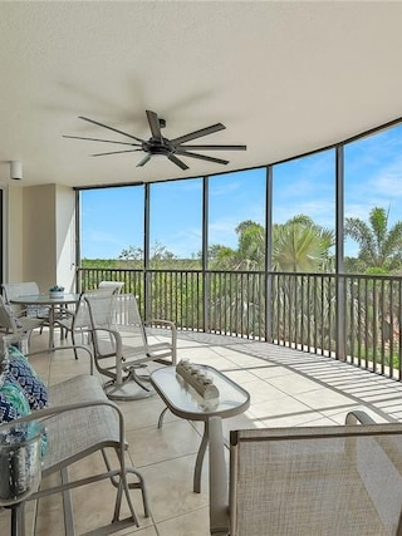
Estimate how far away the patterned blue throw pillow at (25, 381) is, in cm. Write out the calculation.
Edge pixels: (7, 348), (44, 407)
Physical size ≈ 35.8 cm
Size in pixels = √((44 - 7)² + (407 - 348)²) = 70 px
Focal length ≈ 370 px
Depth = focal length · physical size / size in pixels = 370 · 35.8 / 70 = 189.2 cm
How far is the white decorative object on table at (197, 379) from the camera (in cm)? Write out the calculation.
Edge pixels: (177, 362), (218, 397)
Physical size ≈ 30.9 cm
Size in pixels = √((218 - 177)² + (397 - 362)²) = 54 px
Depth = focal length · physical size / size in pixels = 370 · 30.9 / 54 = 211.7 cm
